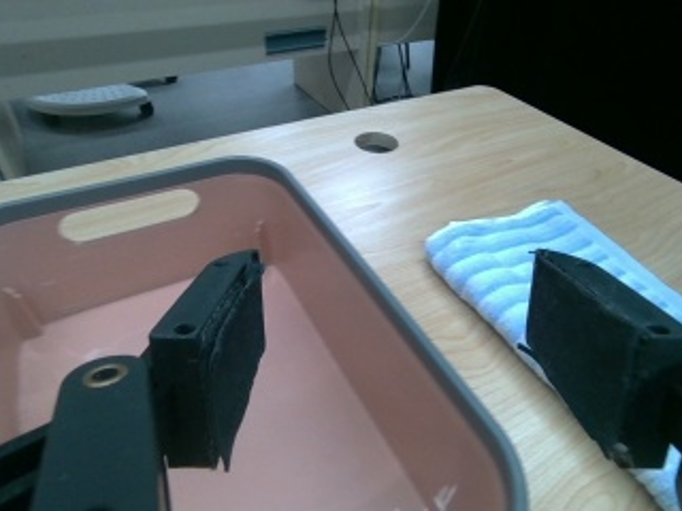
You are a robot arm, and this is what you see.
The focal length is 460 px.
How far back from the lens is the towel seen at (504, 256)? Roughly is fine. 35 centimeters
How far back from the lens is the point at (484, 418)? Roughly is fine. 17 centimeters
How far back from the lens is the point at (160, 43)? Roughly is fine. 128 centimeters
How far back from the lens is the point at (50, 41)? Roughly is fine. 116 centimeters
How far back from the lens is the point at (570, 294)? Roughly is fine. 8 centimeters
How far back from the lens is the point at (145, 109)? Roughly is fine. 180 centimeters
